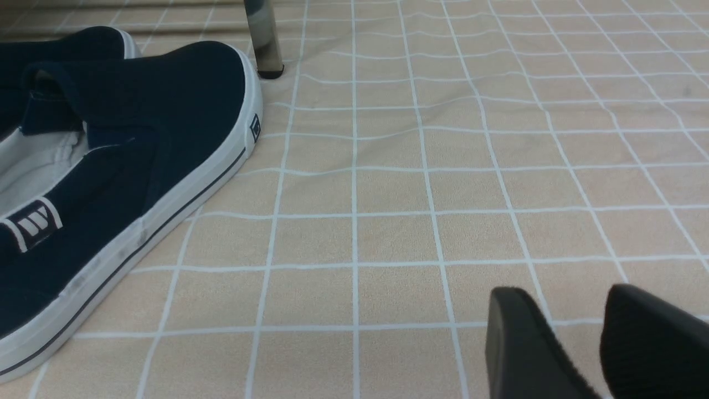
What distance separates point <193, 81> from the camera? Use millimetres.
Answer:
About 372 mm.
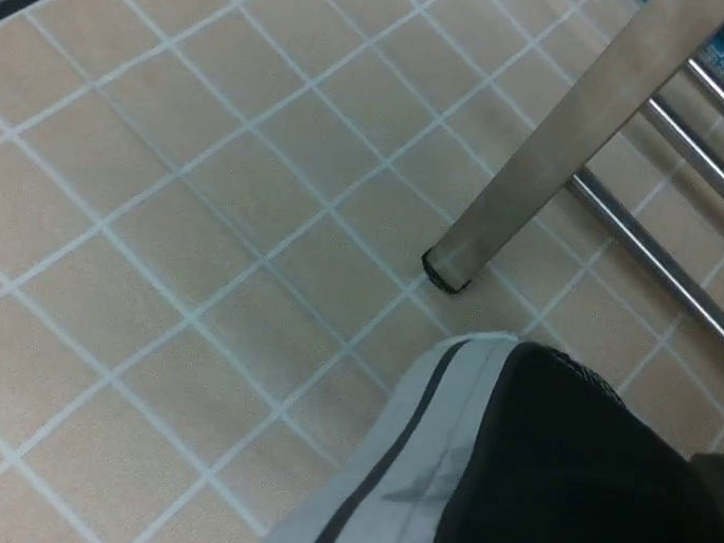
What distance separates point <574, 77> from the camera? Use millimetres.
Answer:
About 491 mm.
